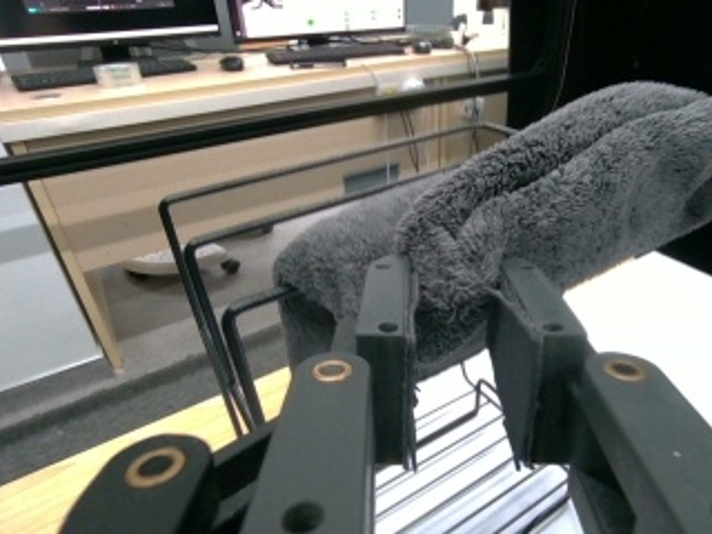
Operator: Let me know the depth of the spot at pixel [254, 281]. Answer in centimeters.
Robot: 183.2 cm
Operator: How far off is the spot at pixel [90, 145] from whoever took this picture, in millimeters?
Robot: 924 mm
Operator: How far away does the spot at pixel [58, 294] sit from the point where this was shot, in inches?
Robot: 51.0 in
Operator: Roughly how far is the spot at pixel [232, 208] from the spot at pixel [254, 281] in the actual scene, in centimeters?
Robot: 43.3 cm
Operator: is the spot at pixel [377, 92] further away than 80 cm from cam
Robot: Yes
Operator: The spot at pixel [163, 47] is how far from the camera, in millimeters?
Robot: 1596 mm
